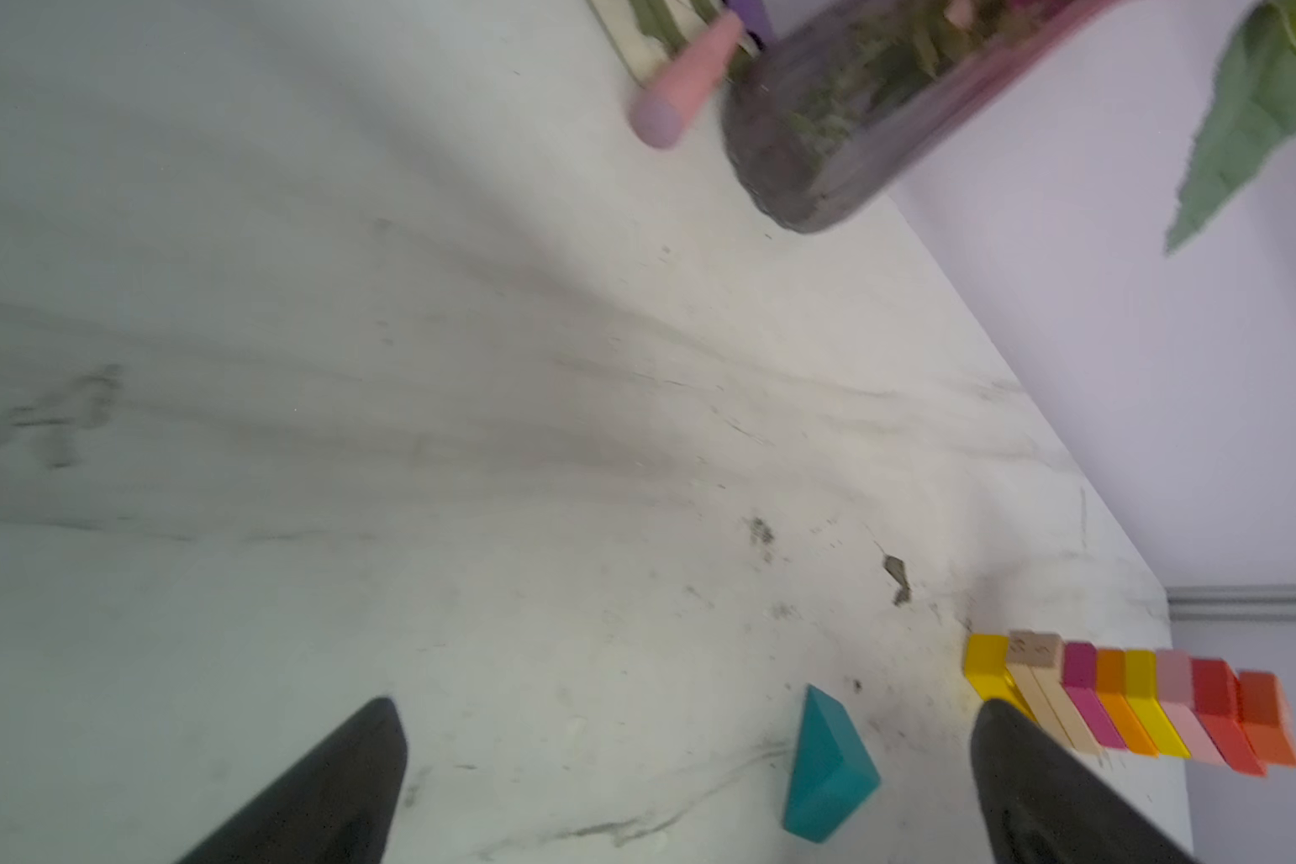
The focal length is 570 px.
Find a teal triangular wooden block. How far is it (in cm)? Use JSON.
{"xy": [835, 773], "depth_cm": 24.8}
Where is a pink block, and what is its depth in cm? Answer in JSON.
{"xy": [1075, 655], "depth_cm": 34.1}
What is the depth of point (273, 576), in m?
0.158
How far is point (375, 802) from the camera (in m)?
0.086
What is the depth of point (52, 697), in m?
0.128
